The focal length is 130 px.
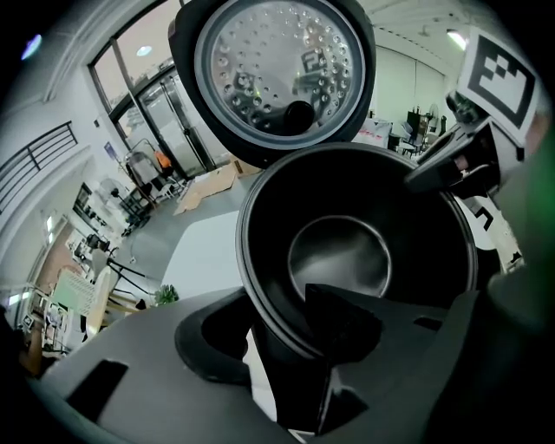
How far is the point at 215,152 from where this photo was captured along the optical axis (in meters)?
2.623

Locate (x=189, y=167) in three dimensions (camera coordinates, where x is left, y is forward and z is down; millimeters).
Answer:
(2160, 2691, -1306)

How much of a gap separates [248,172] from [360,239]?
2391 mm

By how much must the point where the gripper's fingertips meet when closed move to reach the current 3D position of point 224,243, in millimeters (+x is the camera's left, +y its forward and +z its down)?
(182, 288, 16)

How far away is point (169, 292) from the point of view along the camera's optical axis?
237 millimetres

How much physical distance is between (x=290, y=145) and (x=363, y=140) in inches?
100.79

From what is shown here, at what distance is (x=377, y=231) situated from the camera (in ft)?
0.502

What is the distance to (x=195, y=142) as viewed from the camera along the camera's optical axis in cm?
232.8

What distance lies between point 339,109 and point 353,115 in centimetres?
2.5

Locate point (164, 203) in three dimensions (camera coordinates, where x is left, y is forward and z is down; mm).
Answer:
(2762, 2565, -441)

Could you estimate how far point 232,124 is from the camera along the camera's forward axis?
14.3 cm

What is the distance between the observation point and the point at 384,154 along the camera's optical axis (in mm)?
120

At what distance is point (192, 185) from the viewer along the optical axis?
2.689m

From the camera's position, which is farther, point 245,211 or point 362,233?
point 362,233

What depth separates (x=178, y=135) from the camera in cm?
210.9

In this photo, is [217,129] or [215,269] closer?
[217,129]

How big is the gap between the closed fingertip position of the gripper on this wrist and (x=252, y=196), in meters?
0.088

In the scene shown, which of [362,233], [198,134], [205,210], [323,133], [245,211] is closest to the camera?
[245,211]

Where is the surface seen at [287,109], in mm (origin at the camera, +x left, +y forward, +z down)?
(-12, 151, -157)

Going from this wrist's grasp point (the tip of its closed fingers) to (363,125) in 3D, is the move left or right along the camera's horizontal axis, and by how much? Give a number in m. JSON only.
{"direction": "right", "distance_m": 1.790}

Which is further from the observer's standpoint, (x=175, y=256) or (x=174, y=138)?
(x=174, y=138)

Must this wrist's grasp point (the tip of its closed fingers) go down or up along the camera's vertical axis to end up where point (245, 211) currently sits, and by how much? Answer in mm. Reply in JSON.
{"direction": "up", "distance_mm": 63}

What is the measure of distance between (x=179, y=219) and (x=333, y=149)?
2.556 meters

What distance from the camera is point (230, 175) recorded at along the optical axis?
8.123ft

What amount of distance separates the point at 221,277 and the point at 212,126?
1.095 ft

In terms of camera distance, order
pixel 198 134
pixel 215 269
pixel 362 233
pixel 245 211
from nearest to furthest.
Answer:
pixel 245 211 < pixel 362 233 < pixel 215 269 < pixel 198 134

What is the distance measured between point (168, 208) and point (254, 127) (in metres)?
3.224
